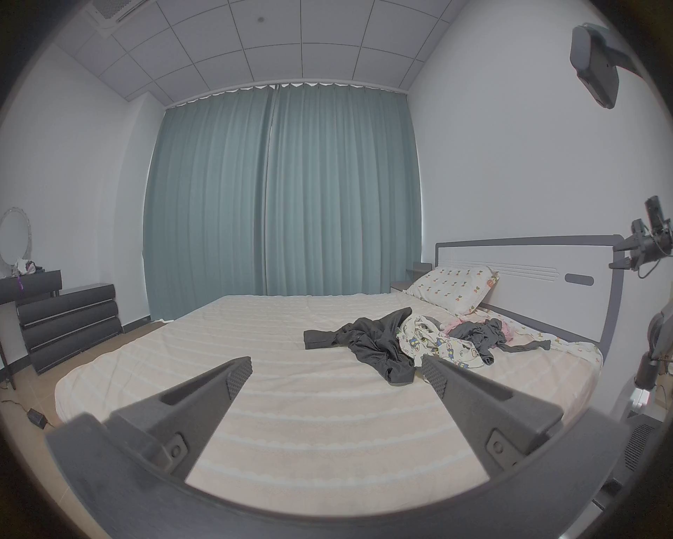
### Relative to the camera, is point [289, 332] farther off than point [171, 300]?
Nope.

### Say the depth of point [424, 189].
1.79 m.

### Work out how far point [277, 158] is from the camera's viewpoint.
1.68 m.

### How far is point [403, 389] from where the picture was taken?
0.42 m.

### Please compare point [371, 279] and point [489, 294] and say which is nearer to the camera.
Point [489, 294].

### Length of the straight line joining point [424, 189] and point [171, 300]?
3.20 m.

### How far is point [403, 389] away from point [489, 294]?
1.00 m.

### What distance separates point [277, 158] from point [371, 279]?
1.62 m.

